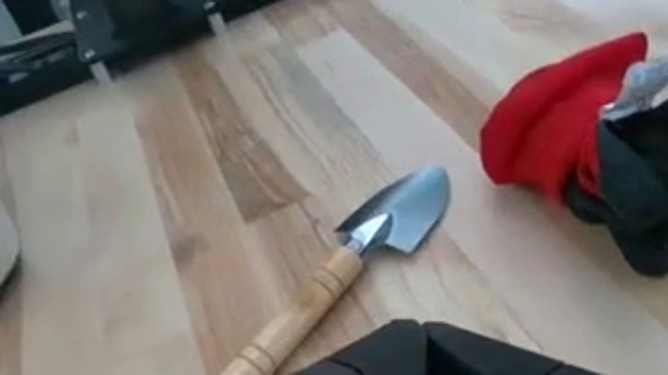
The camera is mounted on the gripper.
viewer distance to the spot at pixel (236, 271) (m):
0.360
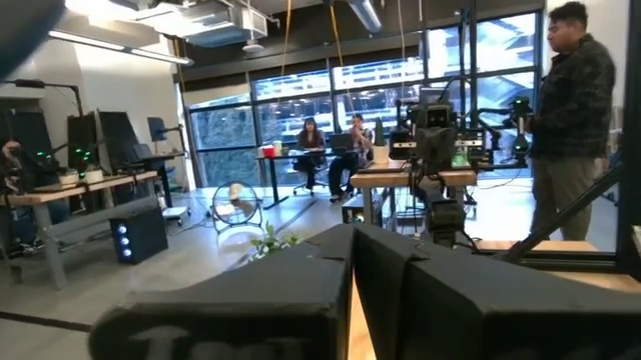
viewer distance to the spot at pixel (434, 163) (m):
0.660
